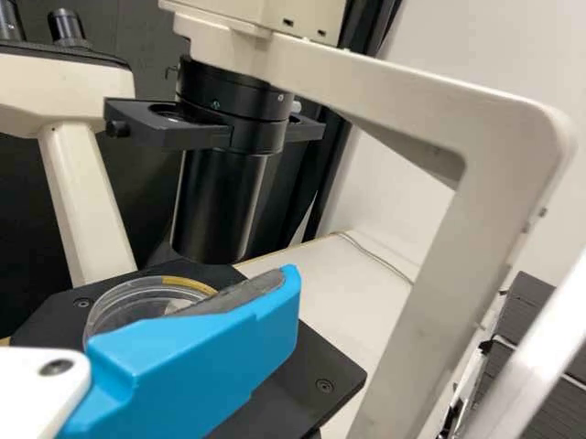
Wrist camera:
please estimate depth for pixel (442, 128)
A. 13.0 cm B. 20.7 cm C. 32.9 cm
A.
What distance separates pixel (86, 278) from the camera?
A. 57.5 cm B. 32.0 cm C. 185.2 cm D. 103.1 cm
B.
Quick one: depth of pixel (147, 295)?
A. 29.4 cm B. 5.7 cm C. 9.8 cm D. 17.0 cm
A.
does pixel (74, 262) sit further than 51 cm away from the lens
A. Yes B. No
B.
